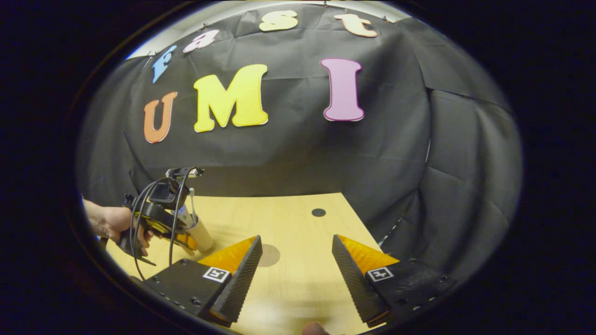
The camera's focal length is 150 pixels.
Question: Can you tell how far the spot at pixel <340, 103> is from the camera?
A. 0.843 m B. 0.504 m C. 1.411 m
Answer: B

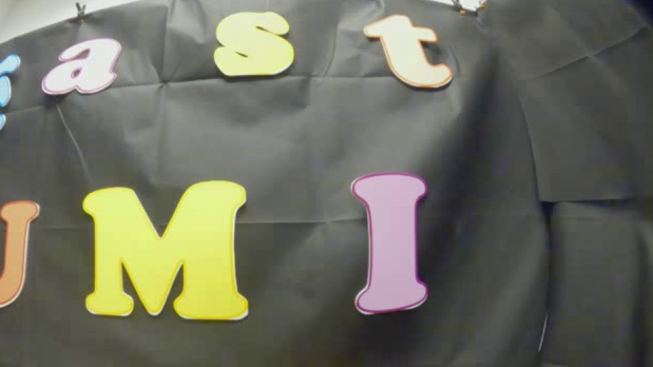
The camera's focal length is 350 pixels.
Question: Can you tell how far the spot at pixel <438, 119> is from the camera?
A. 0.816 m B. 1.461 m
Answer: A

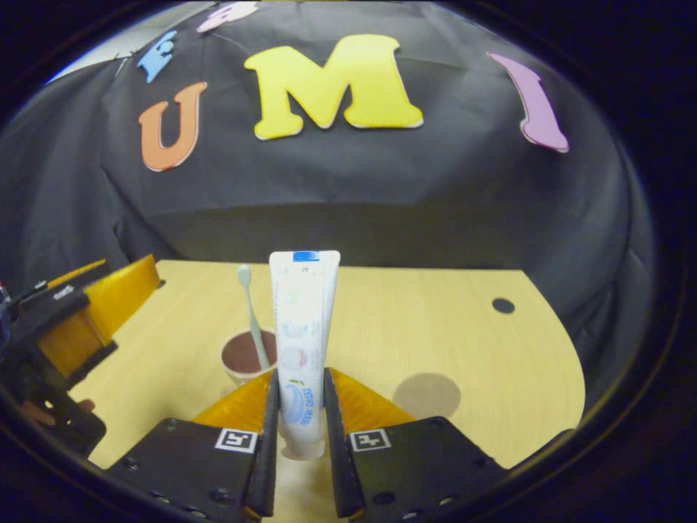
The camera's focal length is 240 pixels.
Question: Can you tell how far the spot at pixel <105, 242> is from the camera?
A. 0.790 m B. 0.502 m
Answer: B

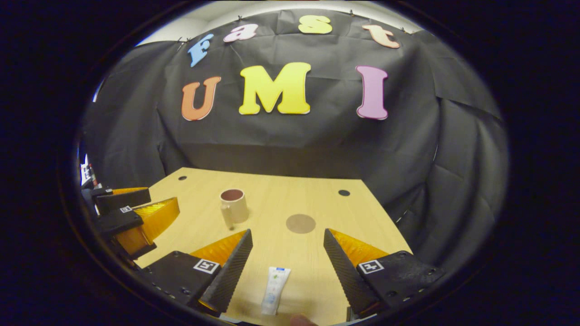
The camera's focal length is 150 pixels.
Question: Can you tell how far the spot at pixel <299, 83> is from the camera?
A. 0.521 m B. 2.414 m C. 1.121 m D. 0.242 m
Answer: A

